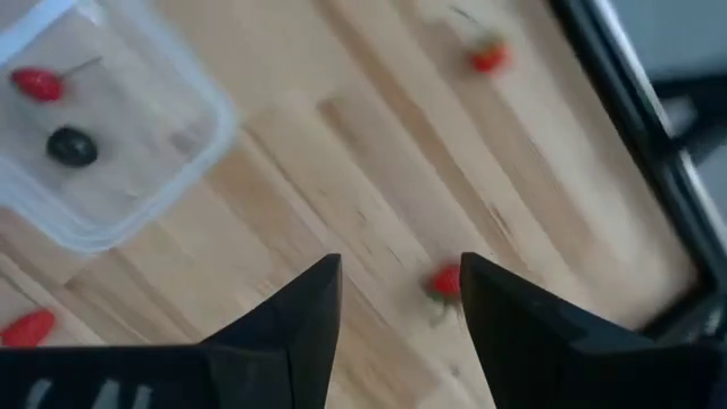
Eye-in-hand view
**Question:** Swinging the camera left or right: which one points it more away from the dark cherry @ column 72, row 148?
**Answer:** right

**Question:** Nudging the strawberry @ column 26, row 333 so it sits further from the image's vertical centre line means moving it which way, right or left?
**Answer:** left

**Question:** Relative to the gripper in the camera image, which side does the strawberry @ column 26, row 333 occupy, left or right?
**Answer:** left

